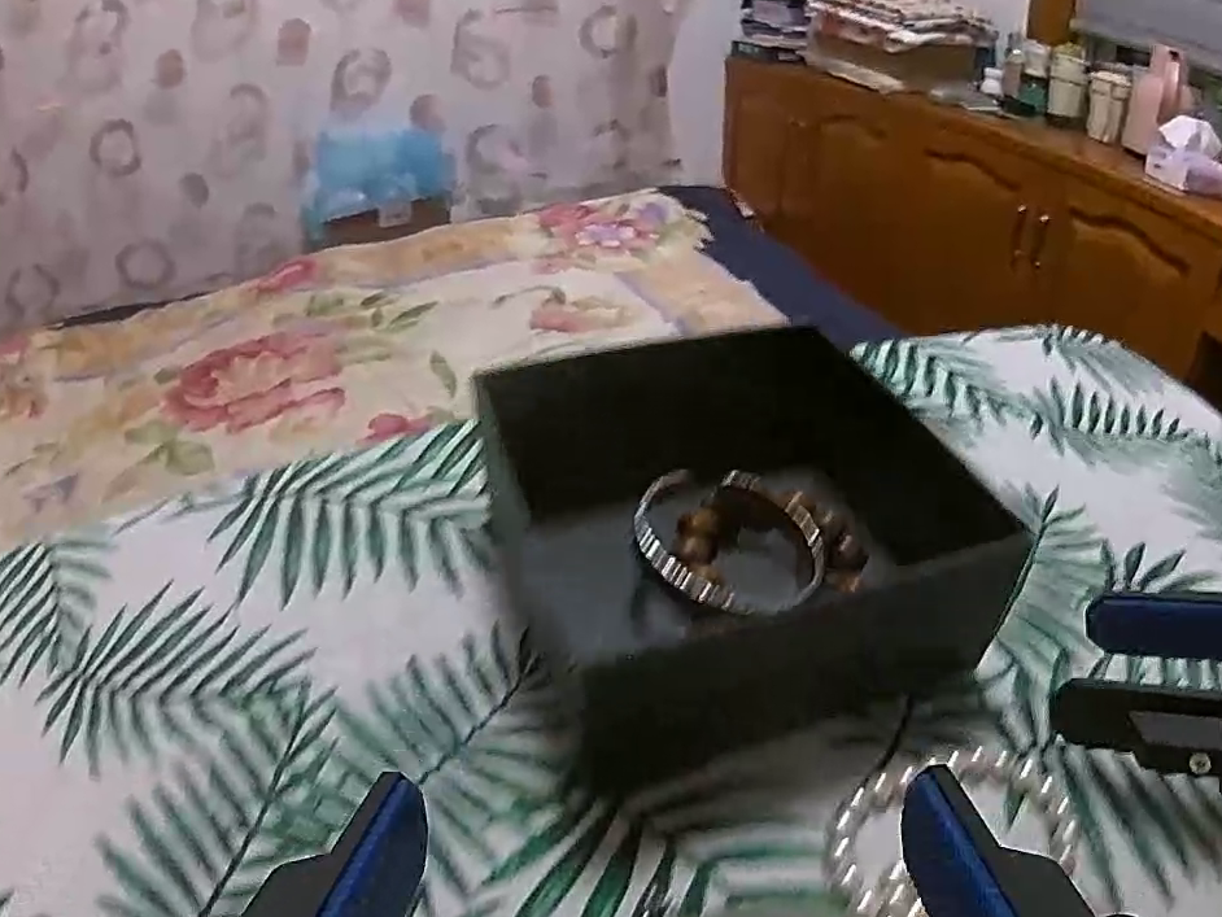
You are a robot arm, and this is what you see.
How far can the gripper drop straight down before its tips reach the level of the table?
6.9 centimetres
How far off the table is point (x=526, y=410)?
4.3 centimetres
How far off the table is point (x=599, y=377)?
4.9 centimetres
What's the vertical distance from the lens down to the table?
18.5 centimetres
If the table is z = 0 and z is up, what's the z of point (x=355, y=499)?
0.0 centimetres
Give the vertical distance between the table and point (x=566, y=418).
3.7 centimetres
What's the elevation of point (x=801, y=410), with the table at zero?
2.5 centimetres
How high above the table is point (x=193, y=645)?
0.0 centimetres
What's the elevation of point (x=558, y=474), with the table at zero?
1.8 centimetres
